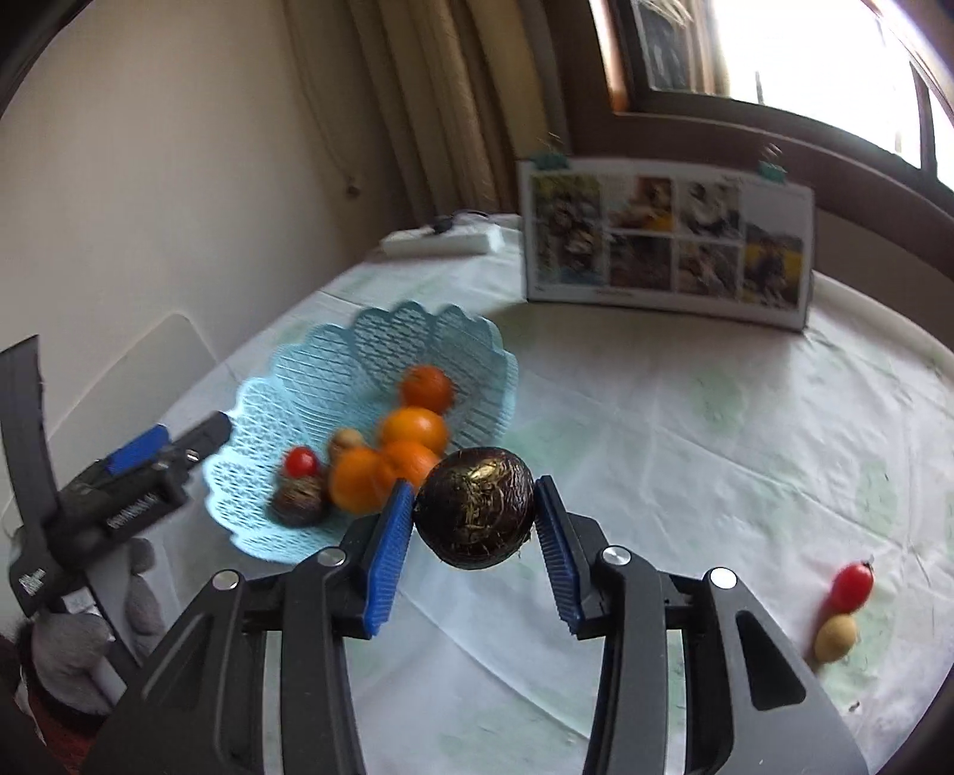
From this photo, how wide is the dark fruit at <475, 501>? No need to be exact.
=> 4 cm
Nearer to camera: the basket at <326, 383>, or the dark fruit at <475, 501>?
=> the dark fruit
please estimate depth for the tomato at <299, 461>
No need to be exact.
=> 23 cm
